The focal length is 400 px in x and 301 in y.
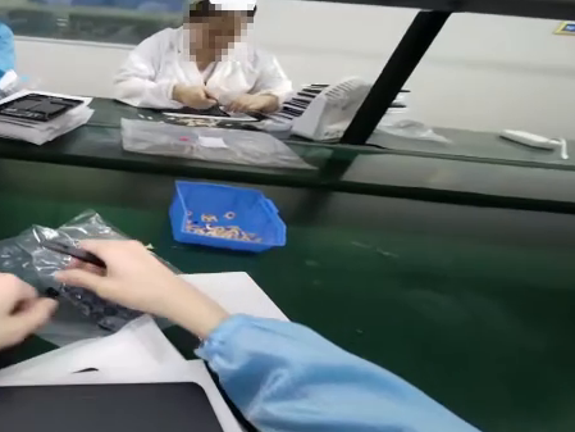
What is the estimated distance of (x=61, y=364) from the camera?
264 millimetres

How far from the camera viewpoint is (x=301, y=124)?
123.0 centimetres

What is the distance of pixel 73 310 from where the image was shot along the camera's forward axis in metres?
0.345

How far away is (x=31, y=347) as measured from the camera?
27.1 centimetres

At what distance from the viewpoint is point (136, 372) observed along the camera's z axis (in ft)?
0.929

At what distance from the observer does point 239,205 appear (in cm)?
63.8

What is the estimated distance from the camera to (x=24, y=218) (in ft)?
1.530

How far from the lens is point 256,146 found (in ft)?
3.450
